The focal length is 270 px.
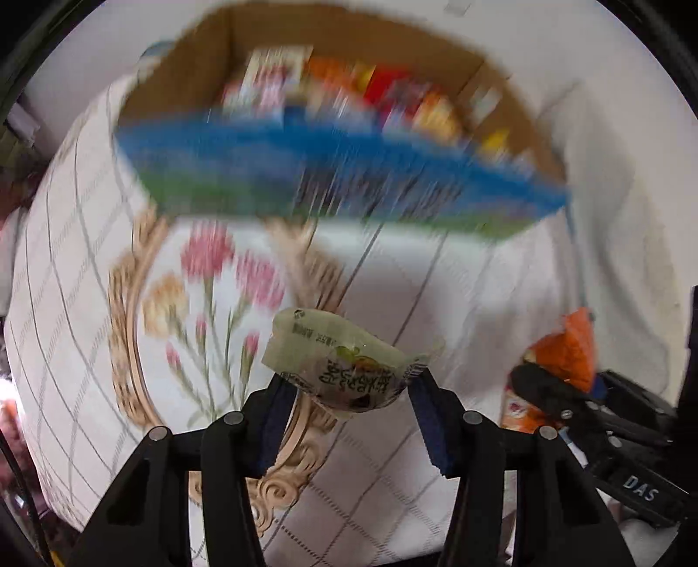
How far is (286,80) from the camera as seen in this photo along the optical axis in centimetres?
20.7

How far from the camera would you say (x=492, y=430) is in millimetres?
66

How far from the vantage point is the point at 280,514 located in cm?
18.3

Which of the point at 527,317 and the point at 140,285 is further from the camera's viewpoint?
the point at 527,317

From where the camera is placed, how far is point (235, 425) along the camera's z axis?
7.1 cm

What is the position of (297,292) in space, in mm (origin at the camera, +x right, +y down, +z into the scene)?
(-45, -3, 209)

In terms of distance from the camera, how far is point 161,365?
0.174 metres

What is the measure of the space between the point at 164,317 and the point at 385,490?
0.256 metres

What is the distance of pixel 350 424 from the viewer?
0.209 m

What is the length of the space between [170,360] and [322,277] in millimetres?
146

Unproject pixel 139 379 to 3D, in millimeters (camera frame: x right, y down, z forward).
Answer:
(-183, 71, 166)

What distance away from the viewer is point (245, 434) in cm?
7.1

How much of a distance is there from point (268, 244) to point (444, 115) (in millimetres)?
255

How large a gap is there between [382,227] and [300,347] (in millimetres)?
160

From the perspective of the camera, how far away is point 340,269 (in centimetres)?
21.8

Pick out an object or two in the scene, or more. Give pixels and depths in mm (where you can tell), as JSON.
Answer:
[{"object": "open cardboard box", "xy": [320, 163]}, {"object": "small pale green snack packet", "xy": [345, 362], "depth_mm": 96}, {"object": "flower medallion", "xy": [210, 305], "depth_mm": 192}, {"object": "orange packet", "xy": [567, 349]}]
